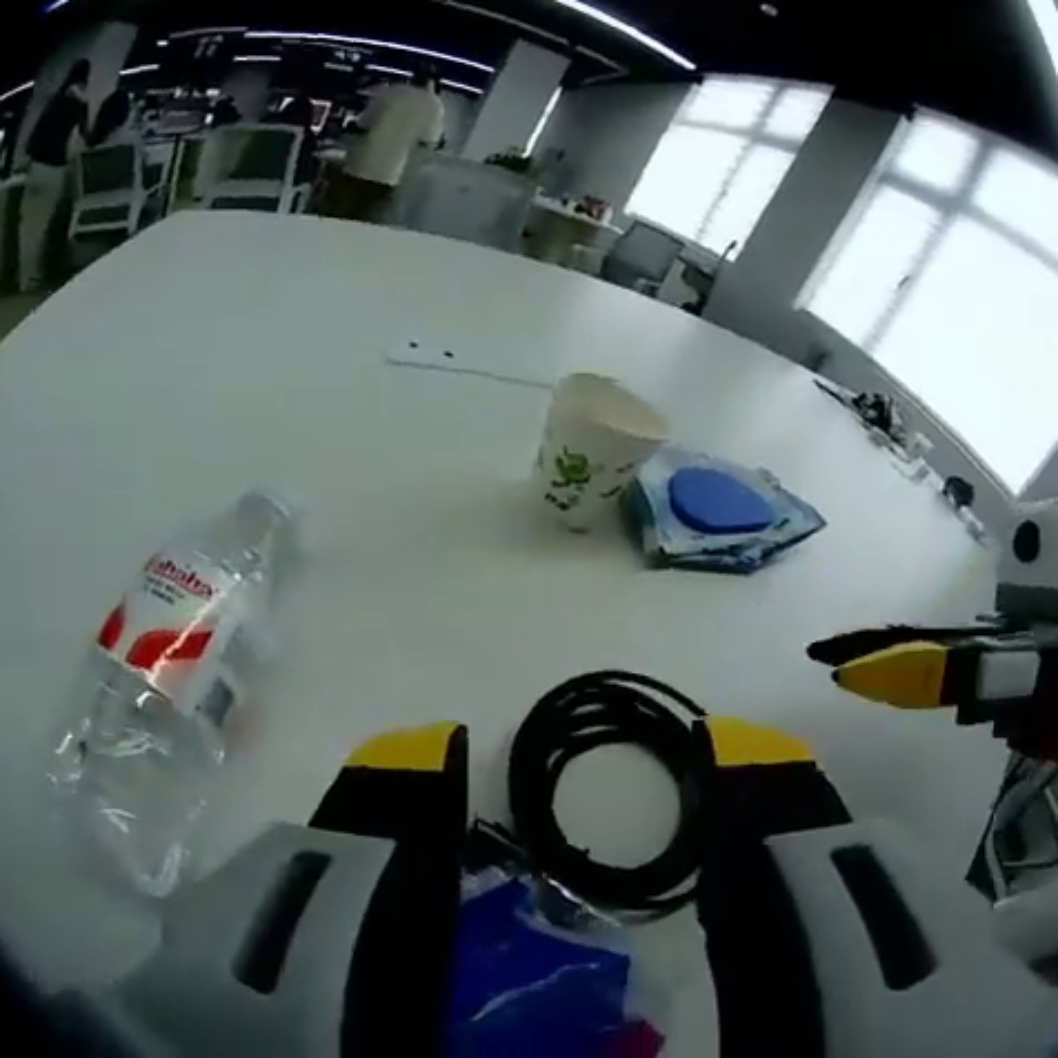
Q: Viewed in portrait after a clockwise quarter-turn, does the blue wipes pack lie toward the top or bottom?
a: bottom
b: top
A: a
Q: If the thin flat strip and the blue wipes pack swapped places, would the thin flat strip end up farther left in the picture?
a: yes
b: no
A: b
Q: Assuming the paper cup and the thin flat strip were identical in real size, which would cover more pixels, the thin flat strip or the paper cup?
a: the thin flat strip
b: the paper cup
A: b
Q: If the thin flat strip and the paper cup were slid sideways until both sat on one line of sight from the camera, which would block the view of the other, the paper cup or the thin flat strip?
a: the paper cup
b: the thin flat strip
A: a
